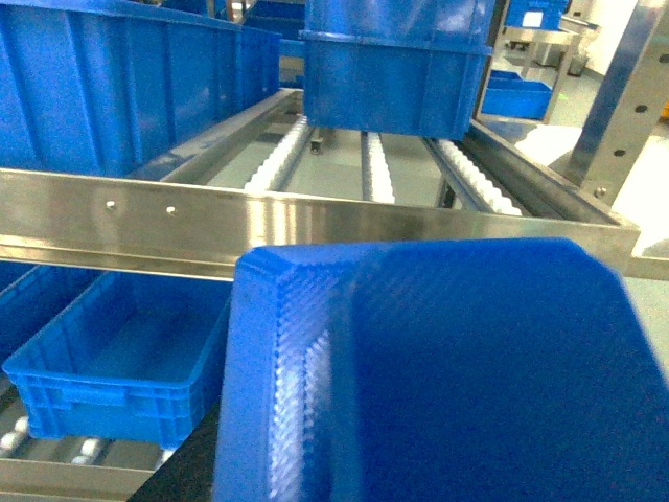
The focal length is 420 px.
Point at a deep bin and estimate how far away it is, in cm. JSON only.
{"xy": [366, 84], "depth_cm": 79.2}
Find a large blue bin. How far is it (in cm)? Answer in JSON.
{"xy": [110, 83], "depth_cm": 39.6}
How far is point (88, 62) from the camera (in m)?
0.385
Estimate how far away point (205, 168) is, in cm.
49.8
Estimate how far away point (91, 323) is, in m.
0.896
